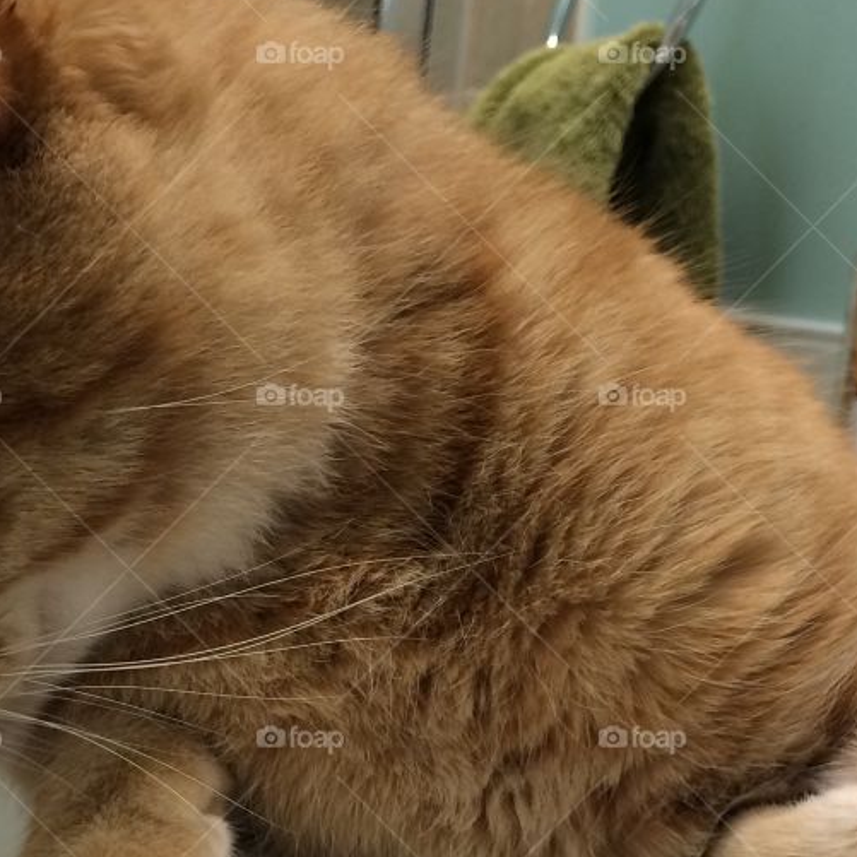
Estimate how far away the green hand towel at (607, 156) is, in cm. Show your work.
Opposite edges: (471, 102), (719, 286)
Actual size ≈ 18.1 cm
Apparent size = √((719 - 471)² + (286 - 102)²) = 309 px
Focal length ≈ 1630 px
Depth = focal length · actual size / apparent size = 1630 · 18.1 / 309 = 95.5 cm
